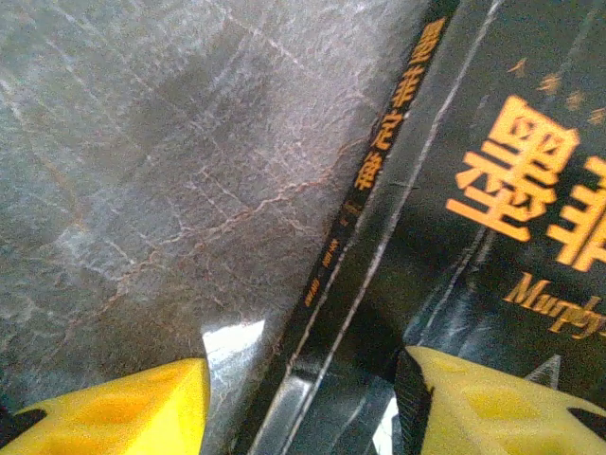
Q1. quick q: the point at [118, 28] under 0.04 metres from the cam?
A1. No.

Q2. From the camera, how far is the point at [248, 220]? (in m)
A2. 0.085 metres.

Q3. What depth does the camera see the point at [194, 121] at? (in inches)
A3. 3.0 inches.

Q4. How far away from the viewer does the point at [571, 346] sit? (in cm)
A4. 10.7 centimetres.

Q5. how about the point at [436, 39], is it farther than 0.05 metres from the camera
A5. Yes.

